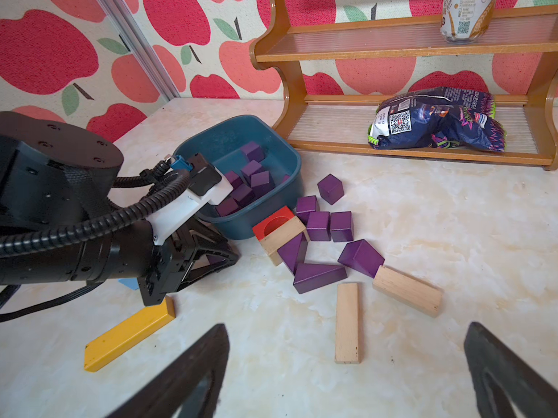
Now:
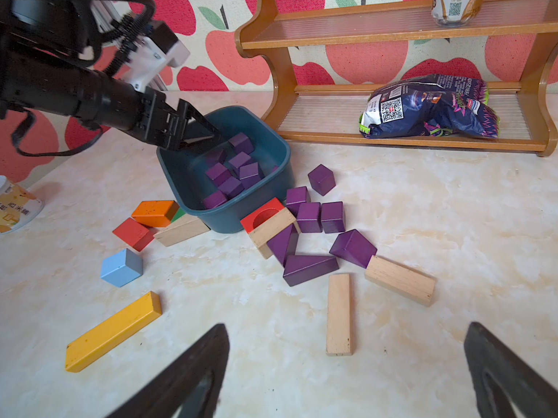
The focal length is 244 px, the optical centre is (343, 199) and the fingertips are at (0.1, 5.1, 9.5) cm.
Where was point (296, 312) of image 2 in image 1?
[305, 319]
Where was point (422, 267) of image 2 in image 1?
[428, 278]
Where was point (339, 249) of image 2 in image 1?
[348, 258]
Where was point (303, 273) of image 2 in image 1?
[312, 281]
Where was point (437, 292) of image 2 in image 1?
[443, 303]
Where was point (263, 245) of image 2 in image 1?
[273, 252]
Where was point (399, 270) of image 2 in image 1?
[406, 280]
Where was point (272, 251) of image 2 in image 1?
[282, 259]
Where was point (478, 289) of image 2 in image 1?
[484, 302]
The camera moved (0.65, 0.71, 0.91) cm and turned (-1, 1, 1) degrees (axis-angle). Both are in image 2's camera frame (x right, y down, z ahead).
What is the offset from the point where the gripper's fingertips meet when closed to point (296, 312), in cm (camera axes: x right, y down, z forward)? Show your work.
Same point in image 1: (305, 319)
Lens distortion: small
Corrected for the turn = (305, 319) rotated by (1, -1, -1) degrees = (303, 315)
Shift in x = 303 − 296 = 7 px, too small to triangulate
Estimated depth ≈ 27.8 cm
Right of the camera ≈ -5.5 cm
Down from the camera ≈ 12.0 cm
From the fingertips = (right, down, depth) − fingertips = (-5.5, 12.0, 27.8) − (0.1, 5.1, 9.5) = (-5.6, 6.9, 18.3) cm
If I closed now, would that point be between the fingertips? no
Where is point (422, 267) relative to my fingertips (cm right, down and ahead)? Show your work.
Same point in image 1: (428, 278)
Lens distortion: small
Corrected for the turn = (428, 278) rotated by (1, -1, -1) degrees = (424, 271)
Shift in y = 271 − 267 = 4 px, too small to triangulate
Estimated depth ≈ 29.1 cm
Right of the camera ≈ 9.4 cm
Down from the camera ≈ 7.6 cm
From the fingertips = (right, down, depth) − fingertips = (9.4, 7.6, 29.1) − (0.1, 5.1, 9.5) = (9.3, 2.5, 19.6) cm
If I closed now, would that point be between the fingertips? no
